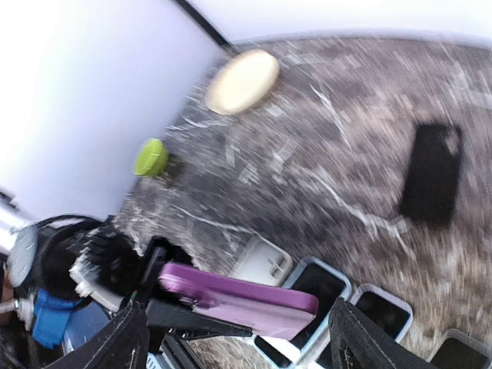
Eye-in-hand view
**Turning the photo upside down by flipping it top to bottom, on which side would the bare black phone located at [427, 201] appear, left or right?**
right

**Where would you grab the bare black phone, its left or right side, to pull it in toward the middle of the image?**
left

